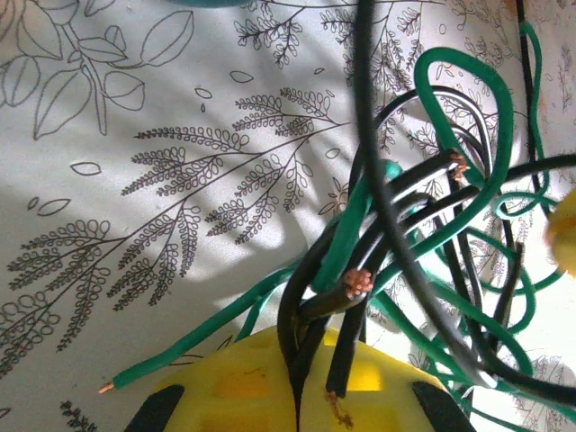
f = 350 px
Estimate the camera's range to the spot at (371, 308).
11.7 cm.
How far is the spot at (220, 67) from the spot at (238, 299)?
6.2 cm.
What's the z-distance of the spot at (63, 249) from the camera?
7.2 cm.
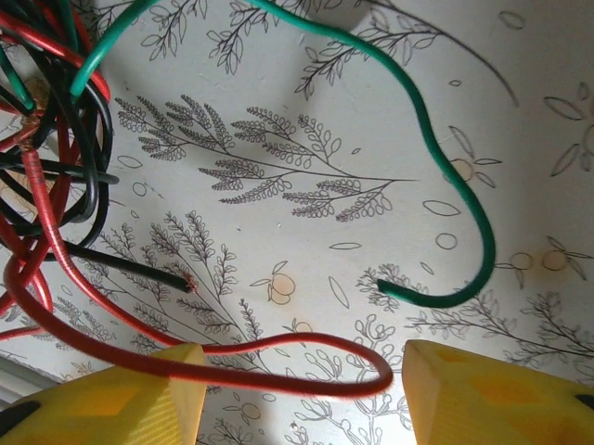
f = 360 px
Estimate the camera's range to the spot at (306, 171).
12.3 cm.
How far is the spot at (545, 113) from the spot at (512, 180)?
2.0 cm.
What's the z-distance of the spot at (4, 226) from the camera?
10.7 cm.
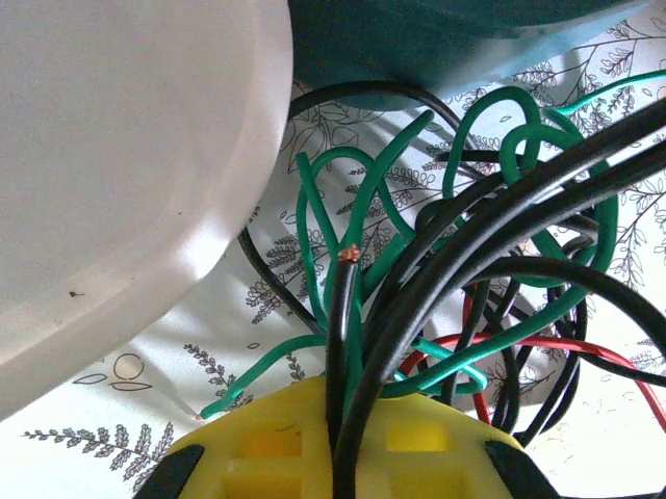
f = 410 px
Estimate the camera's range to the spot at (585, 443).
13.8 cm.
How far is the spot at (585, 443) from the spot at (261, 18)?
16.0 cm.
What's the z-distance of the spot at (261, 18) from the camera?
6.0 cm.
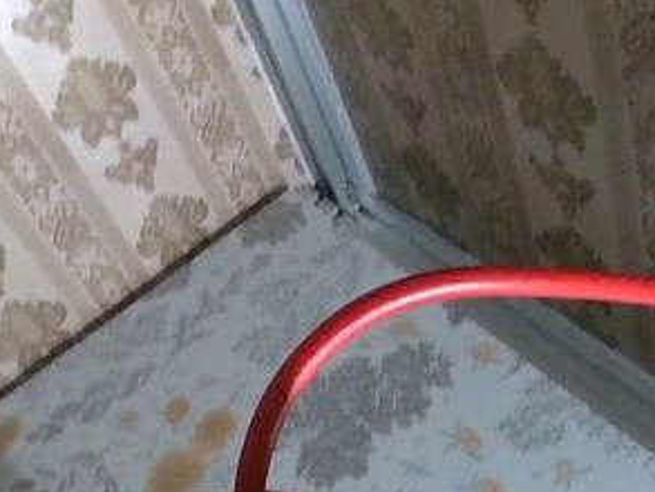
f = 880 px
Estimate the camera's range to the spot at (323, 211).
71.5 cm.
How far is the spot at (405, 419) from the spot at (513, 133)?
18.2 cm.
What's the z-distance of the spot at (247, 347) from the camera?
62.3 cm.
